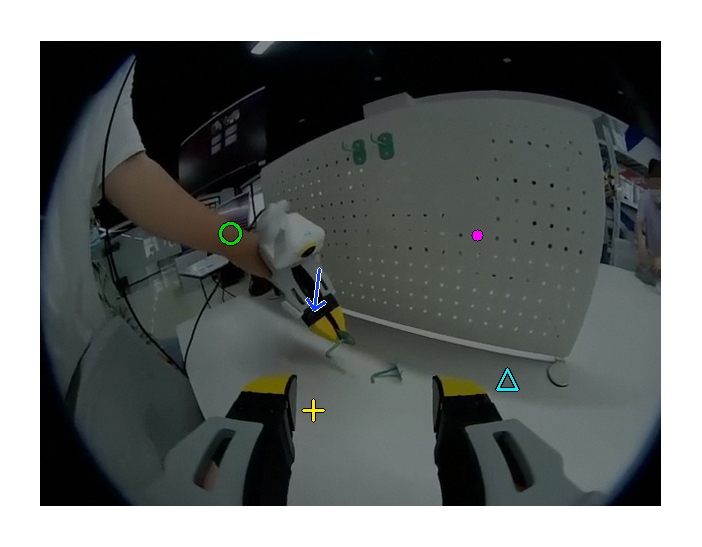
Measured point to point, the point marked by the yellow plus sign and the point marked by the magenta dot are 31.2 cm apart.
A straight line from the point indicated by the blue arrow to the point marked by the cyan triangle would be 29.4 cm long.
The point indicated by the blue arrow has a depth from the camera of 27.6 cm.
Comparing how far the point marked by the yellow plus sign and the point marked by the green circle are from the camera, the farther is the point marked by the green circle.
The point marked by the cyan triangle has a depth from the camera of 19.9 cm.
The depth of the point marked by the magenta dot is 23.4 cm.
